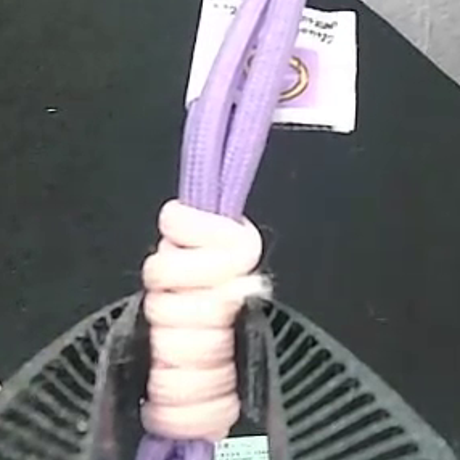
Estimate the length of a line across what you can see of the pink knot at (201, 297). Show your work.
True size ≈ 3.8 cm
Edge pixels: (165, 434), (223, 218)
Apparent size = √((223 − 165)² + (434 − 218)²) = 224 px
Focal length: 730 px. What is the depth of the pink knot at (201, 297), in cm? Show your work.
Depth = focal length × true size ÷ apparent size = 730 × 3.8 ÷ 224 = 12.4 cm
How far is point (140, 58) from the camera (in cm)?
39.7
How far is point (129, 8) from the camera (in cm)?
40.8
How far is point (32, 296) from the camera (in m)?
0.33
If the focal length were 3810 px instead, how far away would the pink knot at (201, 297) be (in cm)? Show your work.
Depth = focal length × true size ÷ apparent size = 3810 × 3.8 ÷ 224 = 64.6 cm
